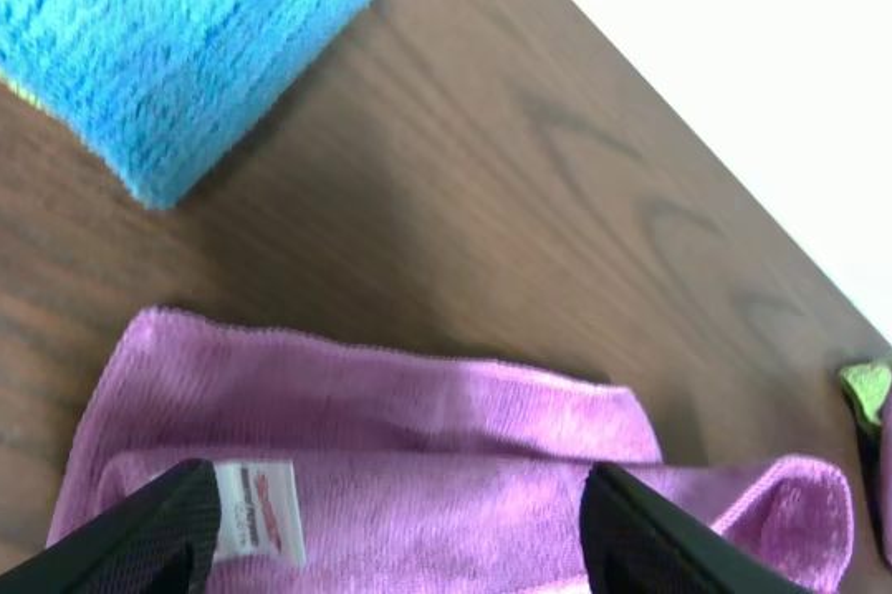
Give the lateral move that would center the gripper on the purple cloth at (441, 447). Give it in mm. Roughly is fine. Use signs: + is right.
Answer: 16
Please give the horizontal and the vertical move that line up the jaws with the blue cloth at (161, 71). Give it in mm. Roughly is fine. Count right and up as positive.
Answer: (-49, 65)
What's the forward offset of the blue cloth at (161, 71) from the fingertips along the tool axis? Give it in mm. Roughly is fine.
Answer: 52
